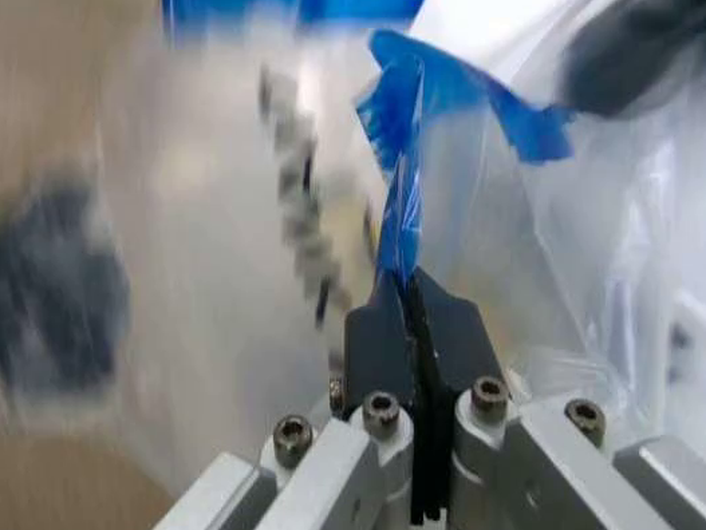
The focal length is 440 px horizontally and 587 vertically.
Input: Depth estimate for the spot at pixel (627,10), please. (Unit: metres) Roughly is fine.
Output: Approx. 0.21m
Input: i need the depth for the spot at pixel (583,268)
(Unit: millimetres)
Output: Approx. 217mm
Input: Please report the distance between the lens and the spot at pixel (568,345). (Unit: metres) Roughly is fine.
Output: Approx. 0.21m
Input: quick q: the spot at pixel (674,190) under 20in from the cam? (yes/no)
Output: Yes
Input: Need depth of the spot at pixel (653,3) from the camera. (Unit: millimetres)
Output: Approx. 197mm
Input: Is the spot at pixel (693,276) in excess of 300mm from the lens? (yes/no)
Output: No
